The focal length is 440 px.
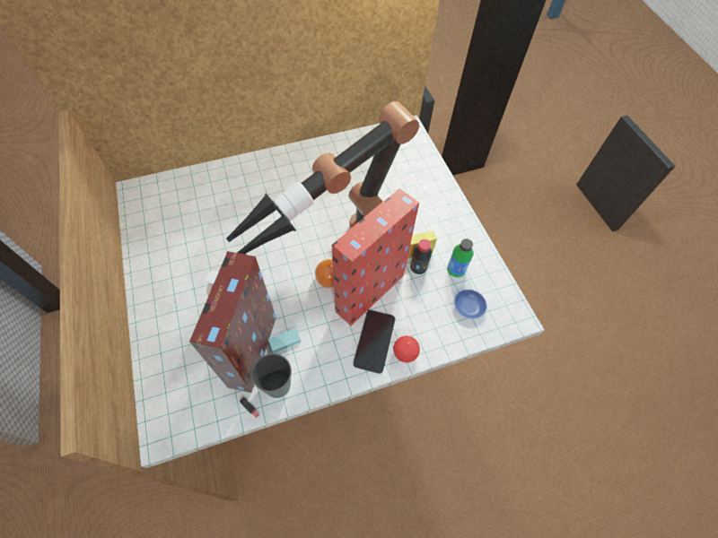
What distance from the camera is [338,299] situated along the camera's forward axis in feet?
3.296

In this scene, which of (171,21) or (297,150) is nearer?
(171,21)

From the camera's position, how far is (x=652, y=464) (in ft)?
5.861

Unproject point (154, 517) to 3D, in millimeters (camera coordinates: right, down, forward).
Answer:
(-761, 928, 1652)

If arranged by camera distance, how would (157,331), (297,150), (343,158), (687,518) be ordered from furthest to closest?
(687,518) > (297,150) > (157,331) > (343,158)

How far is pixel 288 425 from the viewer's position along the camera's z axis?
1.831 meters

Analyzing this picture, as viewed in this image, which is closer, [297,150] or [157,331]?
[157,331]

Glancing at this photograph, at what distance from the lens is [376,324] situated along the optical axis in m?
1.062

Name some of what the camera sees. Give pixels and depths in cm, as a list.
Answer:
- cup [273,375]: 99.8 cm
- block [284,340]: 102.8 cm
- bottle [421,256]: 107.8 cm
- box [235,322]: 78.9 cm

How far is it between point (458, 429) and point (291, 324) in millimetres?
1100

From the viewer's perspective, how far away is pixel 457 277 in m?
1.143

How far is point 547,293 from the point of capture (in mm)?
2175

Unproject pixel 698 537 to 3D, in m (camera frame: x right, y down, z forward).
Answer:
(1.271, 1.006, 1.659)

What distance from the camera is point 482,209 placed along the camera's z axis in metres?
2.435

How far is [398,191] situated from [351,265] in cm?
19.2

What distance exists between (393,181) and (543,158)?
5.635ft

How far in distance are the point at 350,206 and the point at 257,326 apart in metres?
0.481

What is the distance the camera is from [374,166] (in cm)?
101.5
